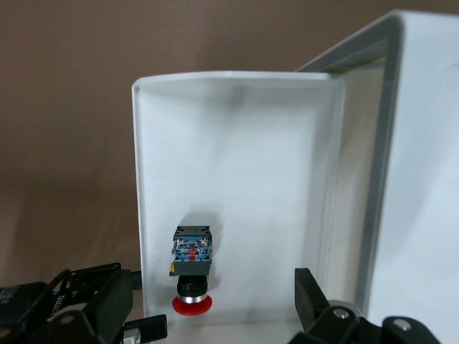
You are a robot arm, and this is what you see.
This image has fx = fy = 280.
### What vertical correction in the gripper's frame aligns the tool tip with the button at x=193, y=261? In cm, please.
The gripper should go 3.3 centimetres down.

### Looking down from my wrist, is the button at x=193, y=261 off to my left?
Yes

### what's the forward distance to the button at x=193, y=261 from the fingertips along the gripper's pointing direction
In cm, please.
I'd say 8.9 centimetres.

